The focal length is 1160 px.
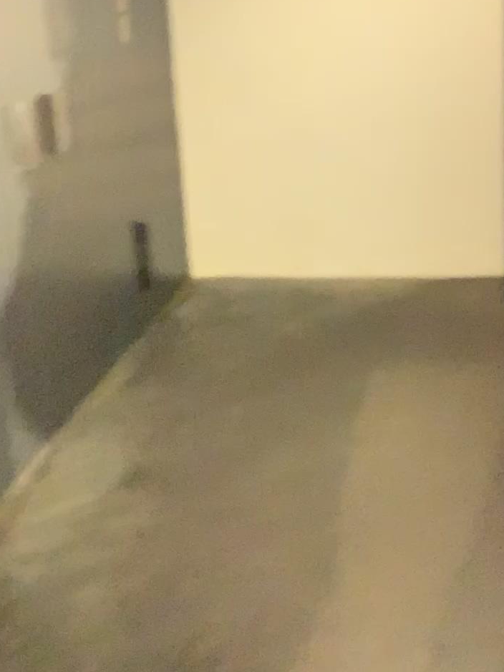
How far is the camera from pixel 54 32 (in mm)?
4029

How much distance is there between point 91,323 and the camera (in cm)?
424

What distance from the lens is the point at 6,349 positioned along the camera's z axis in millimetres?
3540

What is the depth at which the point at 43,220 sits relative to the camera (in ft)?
12.6
